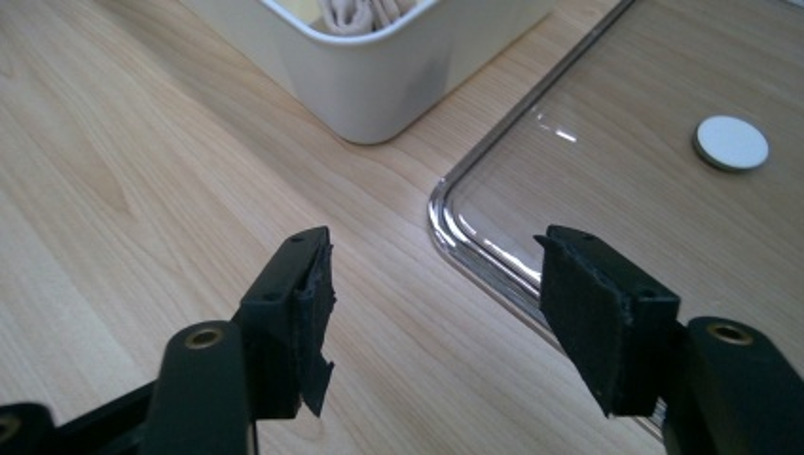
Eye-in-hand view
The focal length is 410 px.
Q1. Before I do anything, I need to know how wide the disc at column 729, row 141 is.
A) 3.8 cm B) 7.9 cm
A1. A

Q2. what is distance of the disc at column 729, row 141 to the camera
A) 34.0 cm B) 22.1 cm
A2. B

